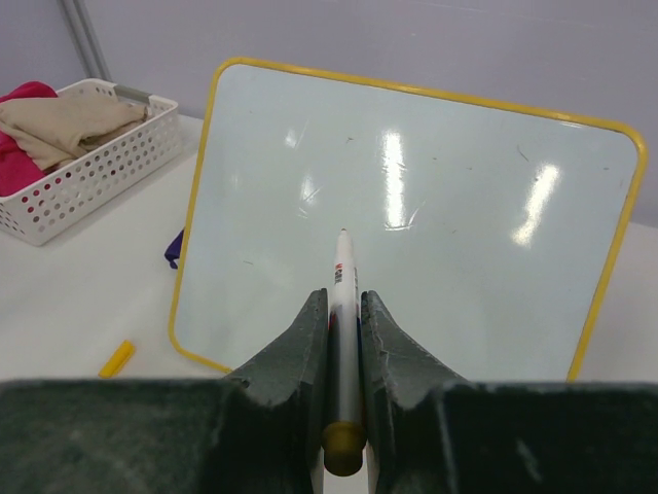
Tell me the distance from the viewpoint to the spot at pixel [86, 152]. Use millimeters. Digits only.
603
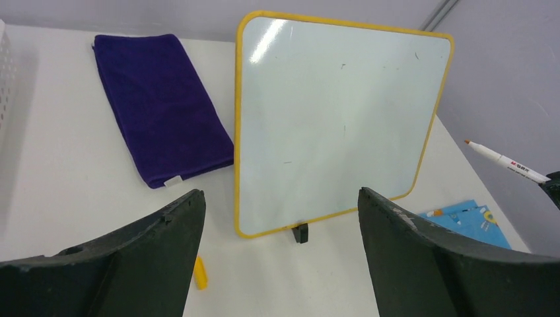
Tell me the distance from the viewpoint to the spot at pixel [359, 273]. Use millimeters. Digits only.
445
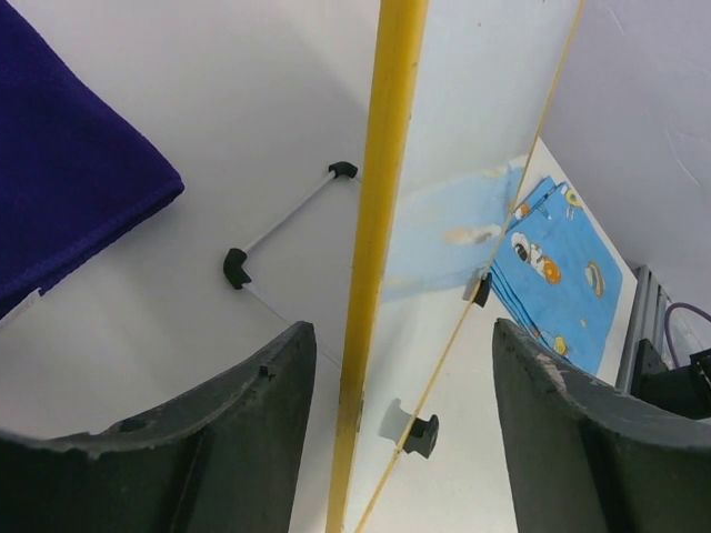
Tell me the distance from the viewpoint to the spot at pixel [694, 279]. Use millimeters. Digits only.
745
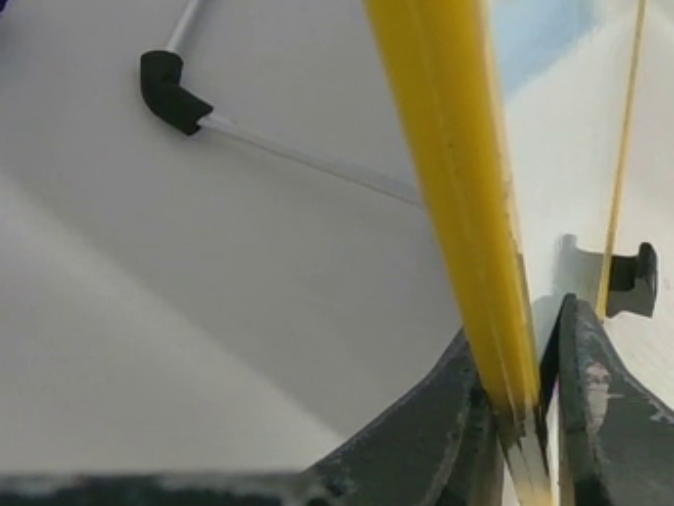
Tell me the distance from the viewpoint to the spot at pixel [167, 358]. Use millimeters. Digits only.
230
